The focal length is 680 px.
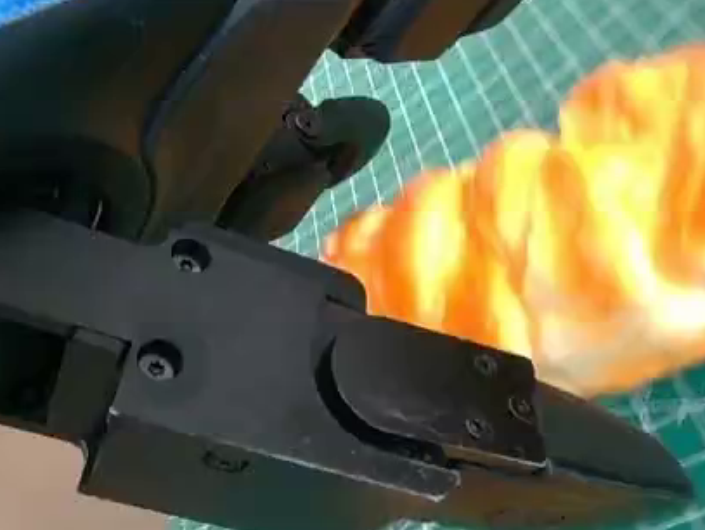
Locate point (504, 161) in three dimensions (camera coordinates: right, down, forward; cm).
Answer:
(3.2, -2.2, 14.5)

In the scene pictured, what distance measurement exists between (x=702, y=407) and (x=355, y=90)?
0.197 m

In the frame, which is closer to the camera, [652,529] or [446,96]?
[652,529]

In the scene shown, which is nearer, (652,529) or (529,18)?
(652,529)

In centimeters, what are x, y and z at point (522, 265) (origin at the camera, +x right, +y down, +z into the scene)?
(3.3, 0.0, 13.3)

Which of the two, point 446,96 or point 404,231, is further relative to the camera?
point 446,96

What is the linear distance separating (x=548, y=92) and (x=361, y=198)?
75 millimetres

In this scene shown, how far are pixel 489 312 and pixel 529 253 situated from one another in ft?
0.046

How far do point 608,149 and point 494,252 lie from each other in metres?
0.029

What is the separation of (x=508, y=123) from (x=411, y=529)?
126 mm

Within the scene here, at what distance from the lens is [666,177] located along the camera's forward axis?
0.125 m

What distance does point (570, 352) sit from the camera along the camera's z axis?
0.130 metres

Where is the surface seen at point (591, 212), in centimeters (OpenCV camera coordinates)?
(4.5, -1.0, 12.9)

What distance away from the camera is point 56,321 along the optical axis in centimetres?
6.2

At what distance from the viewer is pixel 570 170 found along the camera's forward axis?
135 mm

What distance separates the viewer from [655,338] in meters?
0.127

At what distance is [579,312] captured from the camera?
0.128m

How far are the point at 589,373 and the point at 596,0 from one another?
0.457ft

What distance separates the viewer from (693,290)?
12.3cm

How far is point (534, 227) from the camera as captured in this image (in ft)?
0.439

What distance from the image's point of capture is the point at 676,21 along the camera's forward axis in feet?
0.631
